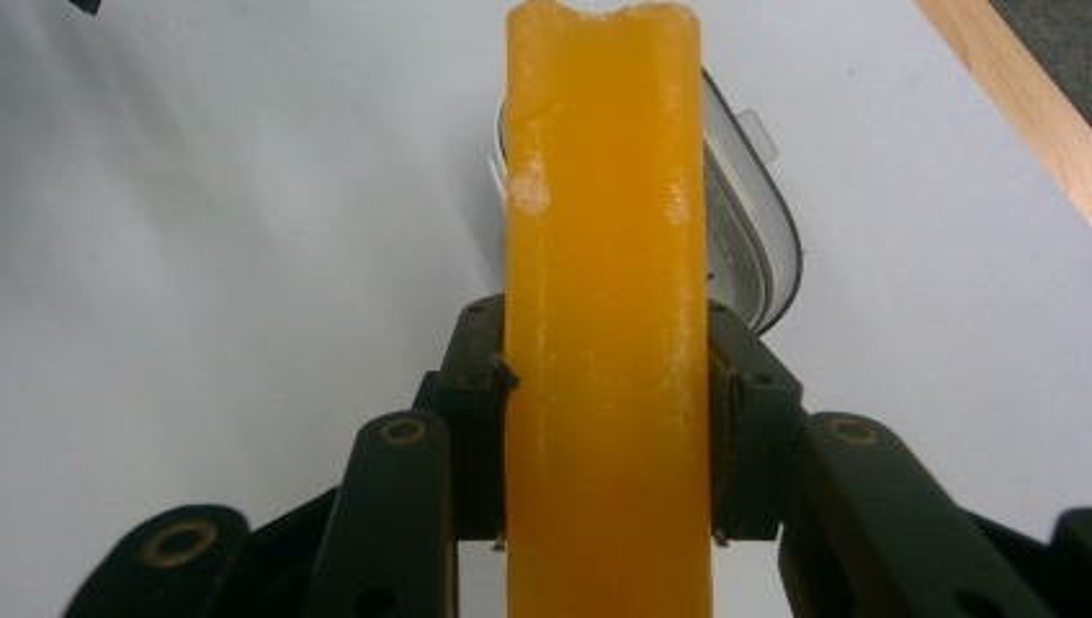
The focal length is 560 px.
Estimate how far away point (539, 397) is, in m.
0.083
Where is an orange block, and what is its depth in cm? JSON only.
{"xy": [603, 305], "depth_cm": 8.3}
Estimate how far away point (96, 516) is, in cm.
21.3
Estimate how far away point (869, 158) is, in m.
0.266
